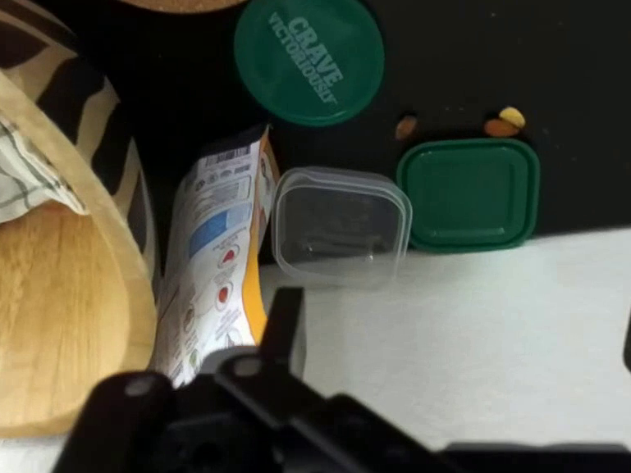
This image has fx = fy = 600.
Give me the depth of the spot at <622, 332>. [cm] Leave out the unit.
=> 38.4
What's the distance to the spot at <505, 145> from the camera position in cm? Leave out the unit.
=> 37.8
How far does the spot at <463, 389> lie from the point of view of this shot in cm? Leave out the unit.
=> 39.2
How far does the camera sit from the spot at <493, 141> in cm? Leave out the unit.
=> 37.6
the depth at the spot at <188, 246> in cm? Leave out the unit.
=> 34.8
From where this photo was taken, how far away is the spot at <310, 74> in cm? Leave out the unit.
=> 36.6
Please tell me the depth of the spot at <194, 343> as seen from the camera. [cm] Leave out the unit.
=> 29.6
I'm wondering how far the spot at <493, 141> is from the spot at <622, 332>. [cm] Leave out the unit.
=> 15.3
